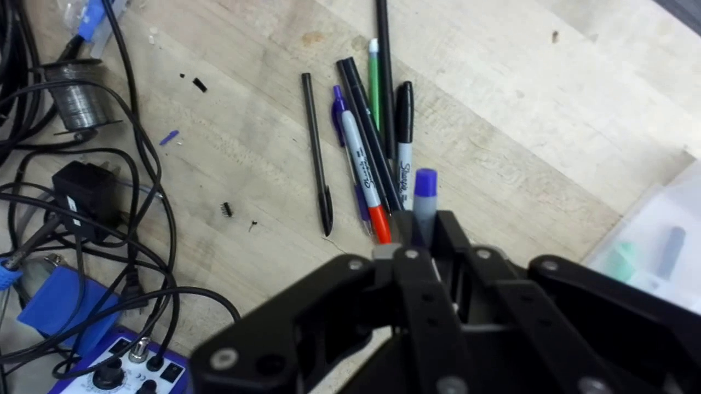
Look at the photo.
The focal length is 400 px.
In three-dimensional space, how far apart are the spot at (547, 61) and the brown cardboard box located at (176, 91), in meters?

I don't see the brown cardboard box anywhere in the frame.

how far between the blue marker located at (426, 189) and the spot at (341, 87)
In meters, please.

They're about 0.207 m apart.

